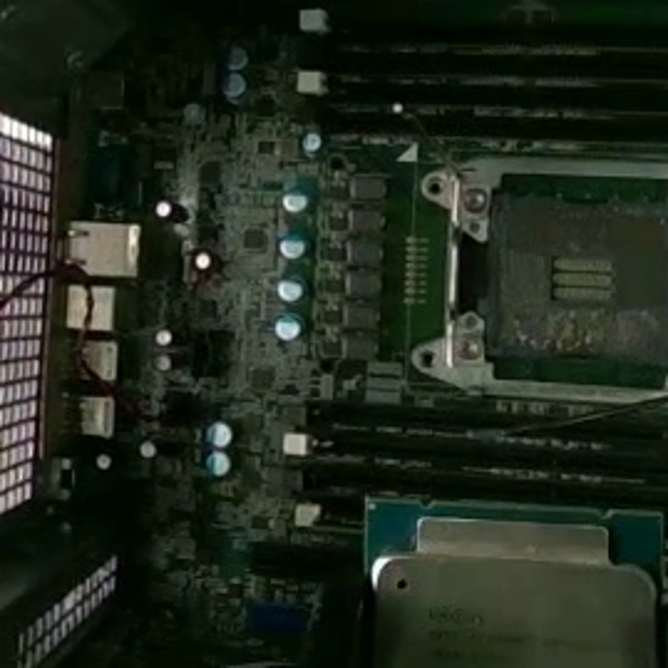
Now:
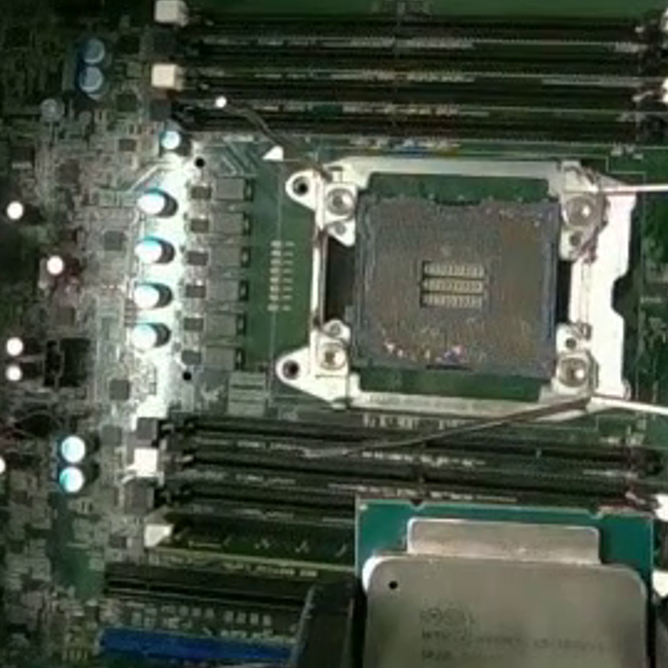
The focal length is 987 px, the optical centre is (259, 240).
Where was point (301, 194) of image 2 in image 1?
[435, 194]
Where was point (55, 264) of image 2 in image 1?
[203, 259]
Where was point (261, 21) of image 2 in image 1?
[395, 30]
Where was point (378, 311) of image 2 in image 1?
[510, 304]
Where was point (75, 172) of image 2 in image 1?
[216, 173]
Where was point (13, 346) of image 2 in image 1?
[163, 337]
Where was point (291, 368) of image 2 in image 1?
[427, 358]
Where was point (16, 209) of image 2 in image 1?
[164, 208]
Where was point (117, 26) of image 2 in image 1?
[256, 34]
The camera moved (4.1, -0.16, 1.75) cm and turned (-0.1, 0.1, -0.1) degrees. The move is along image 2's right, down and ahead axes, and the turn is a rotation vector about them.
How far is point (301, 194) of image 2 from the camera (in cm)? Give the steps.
Same point in image 1: (435, 194)
Lens distortion: small
Without the rotation = (435, 194) rotated by (0.1, -0.1, 0.1) degrees = (433, 193)
Shift in x = 433 - 301 = 132 px
Pixels from centre = 433 - 259 = 174 px
Depth = (focal length * move right - pixels from centre * move ahead) / shift = (987 * 4.1 - 174 * 1.75) / 132 = (4046.7 - 304.5) / 132 = 3742.2 / 132 = 28.3 cm
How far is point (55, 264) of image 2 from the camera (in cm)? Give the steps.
Same point in image 1: (203, 259)
Lens distortion: small
Without the rotation = (203, 259) rotated by (0.1, -0.1, 0.1) degrees = (201, 257)
Shift in x = 201 - 55 = 146 px
Pixels from centre = 201 - 259 = -58 px
Depth = (focal length * move right - pixels from centre * move ahead) / shift = (987 * 4.1 - (-58) * 1.75) / 146 = (4046.7 - (-101.5)) / 146 = 4148.2 / 146 = 28.4 cm
